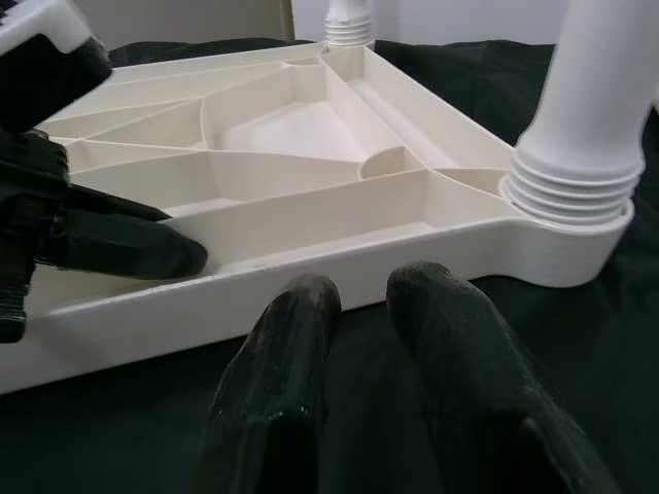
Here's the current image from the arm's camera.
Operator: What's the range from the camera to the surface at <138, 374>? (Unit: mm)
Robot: 163 mm
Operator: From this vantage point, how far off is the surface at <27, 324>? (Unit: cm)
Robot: 13.9 cm
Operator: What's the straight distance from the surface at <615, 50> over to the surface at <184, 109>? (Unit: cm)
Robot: 25.4 cm
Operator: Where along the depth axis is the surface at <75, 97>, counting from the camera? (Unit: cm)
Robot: 13.5 cm
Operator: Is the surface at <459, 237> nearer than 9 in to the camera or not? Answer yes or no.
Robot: Yes
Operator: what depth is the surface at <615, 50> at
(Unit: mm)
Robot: 135 mm
